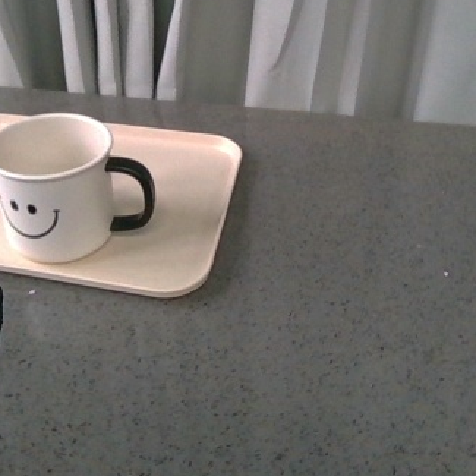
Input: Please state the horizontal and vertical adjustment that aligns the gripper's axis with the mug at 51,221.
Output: It's 0.114 m left and 0.178 m down.
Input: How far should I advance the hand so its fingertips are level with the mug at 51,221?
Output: 0.268 m along the approach axis.
